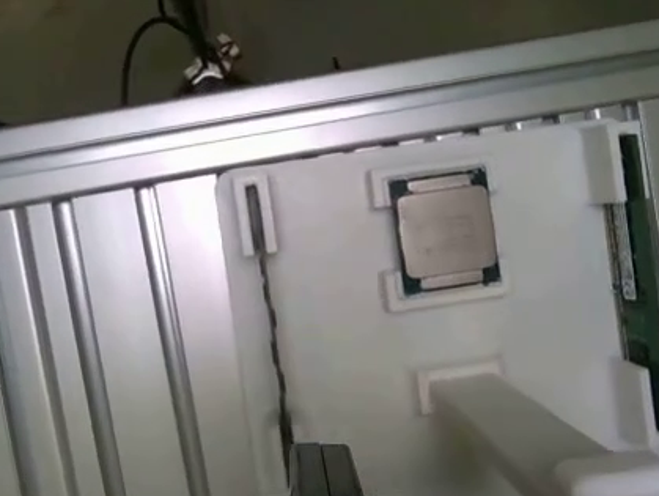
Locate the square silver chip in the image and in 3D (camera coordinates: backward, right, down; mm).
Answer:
(442, 232), at (-283, 50, -7)

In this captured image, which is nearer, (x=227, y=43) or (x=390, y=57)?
(x=227, y=43)

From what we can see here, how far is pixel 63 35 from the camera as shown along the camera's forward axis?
108.1 centimetres

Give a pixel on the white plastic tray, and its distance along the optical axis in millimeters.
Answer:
[323,318], 291 millimeters

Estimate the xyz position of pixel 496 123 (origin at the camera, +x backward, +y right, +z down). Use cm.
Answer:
(-30.5, 8.0, -6.0)

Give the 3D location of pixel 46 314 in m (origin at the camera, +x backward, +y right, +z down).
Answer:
(-0.285, -0.135, 0.032)

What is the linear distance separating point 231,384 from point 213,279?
5.1 centimetres

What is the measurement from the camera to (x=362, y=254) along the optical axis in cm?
29.2

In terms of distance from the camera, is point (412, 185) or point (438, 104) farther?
point (438, 104)

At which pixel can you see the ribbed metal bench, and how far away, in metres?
(10,351), 0.284 metres

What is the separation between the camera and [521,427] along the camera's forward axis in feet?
0.711

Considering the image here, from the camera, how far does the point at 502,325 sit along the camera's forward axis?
301 mm

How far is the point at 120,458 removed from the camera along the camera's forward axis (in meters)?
0.292

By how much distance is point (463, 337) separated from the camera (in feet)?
0.979

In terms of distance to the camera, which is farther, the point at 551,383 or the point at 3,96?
the point at 3,96

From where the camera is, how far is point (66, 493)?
0.289m

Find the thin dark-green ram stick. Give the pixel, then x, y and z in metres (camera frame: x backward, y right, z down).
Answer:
(636, 270), at (-0.290, 0.138, 0.010)

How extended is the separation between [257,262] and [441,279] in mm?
84

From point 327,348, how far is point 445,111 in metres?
0.127

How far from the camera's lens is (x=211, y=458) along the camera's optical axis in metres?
0.296

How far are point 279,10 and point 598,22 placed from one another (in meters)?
0.607
